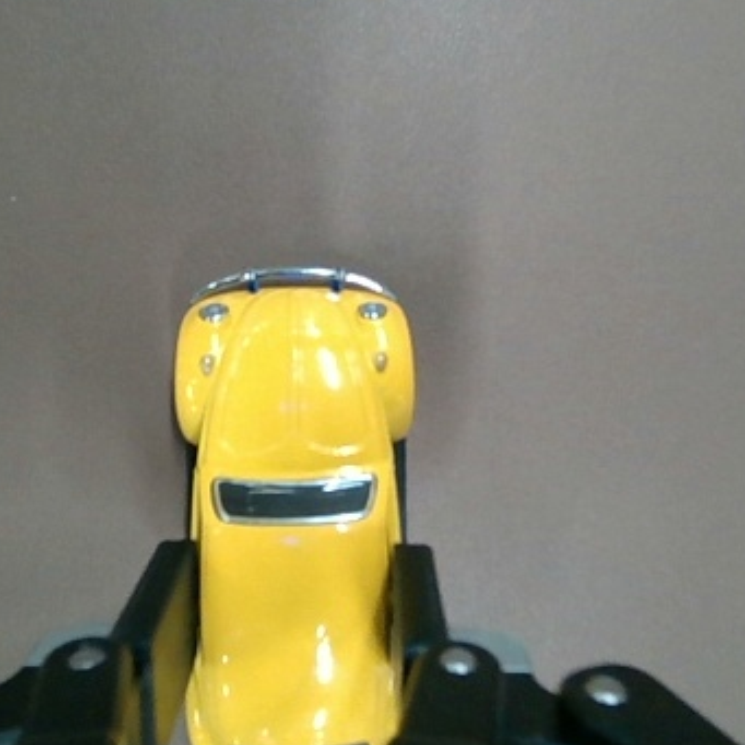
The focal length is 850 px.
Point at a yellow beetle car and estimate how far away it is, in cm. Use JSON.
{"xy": [293, 357], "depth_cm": 15.3}
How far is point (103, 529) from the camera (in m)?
0.180
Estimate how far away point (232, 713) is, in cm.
15.0
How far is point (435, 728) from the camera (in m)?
0.100
